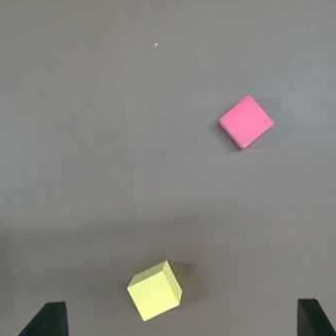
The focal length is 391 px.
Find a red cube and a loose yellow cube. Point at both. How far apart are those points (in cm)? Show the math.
Red cube: pixel (247, 120), depth ≈ 59.0 cm
Loose yellow cube: pixel (153, 291), depth ≈ 60.0 cm
Offset across the image ≈ 29.9 cm
Depth offset = 60.0 - 59.0 = 1.0 cm
Distance = √(offset across the image² + depth offset²) = √(29.9² + 1.0²) = 29.9 cm
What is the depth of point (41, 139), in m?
0.659
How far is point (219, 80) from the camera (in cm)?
64.6
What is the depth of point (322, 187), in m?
0.646
